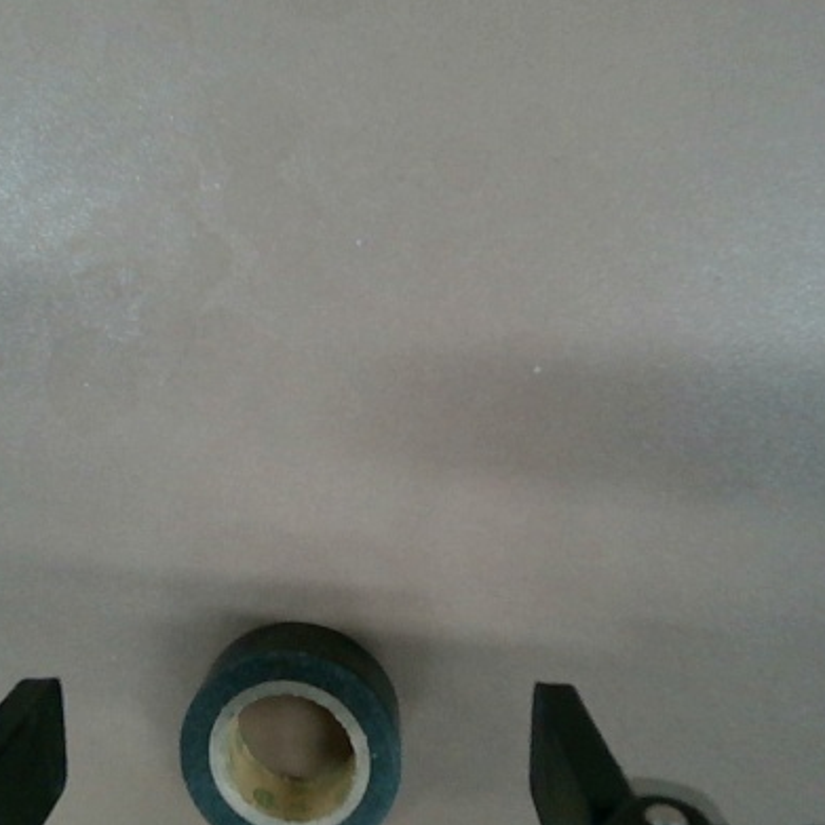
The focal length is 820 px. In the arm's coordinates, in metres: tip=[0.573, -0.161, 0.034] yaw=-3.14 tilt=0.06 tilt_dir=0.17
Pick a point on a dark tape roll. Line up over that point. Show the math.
Dark tape roll: at (273, 815)
Spot straight below the gripper: (309, 689)
Error right in the image ≈ -0.010 m
Error up in the image ≈ -0.033 m
Image right, in the arm's axes = (cos(yaw), sin(yaw)) = (cos(-3.14), sin(-3.14)) = (-1.000, -0.002)
Image up, in the arm's axes = (-sin(yaw), cos(yaw)) = (0.002, -1.000)
Move = error right * image right + error up * image up = -0.010 * (-1.000, -0.002) + (-0.033) * (0.002, -1.000) = (0.010, 0.033) m
Target = tip + move = (0.573, -0.161) + (0.010, 0.033) = (0.583, -0.128) m
Length of the move = sqrt(0.010^2 + 0.033^2) = 0.034 m
Already lined up (within 0.02 m)? 0.034 >= 0.02, so no
